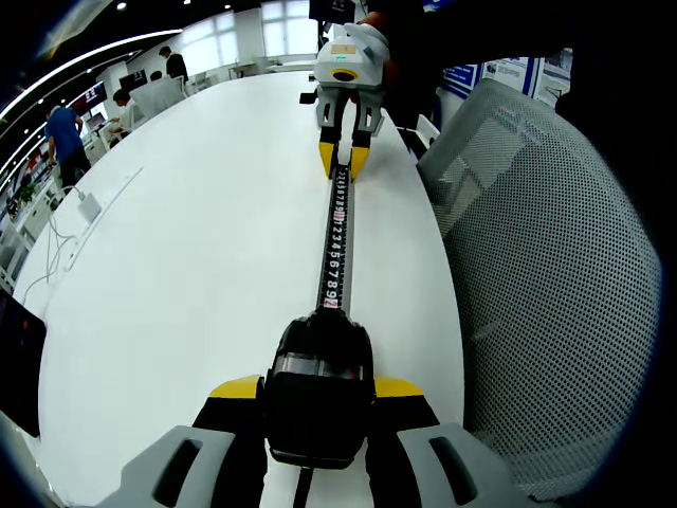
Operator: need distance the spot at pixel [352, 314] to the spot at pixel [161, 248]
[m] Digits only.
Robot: 0.231
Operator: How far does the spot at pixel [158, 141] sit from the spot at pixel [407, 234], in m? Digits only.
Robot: 0.713
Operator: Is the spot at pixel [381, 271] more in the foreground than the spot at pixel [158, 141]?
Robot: yes
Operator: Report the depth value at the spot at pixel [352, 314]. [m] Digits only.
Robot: 0.180
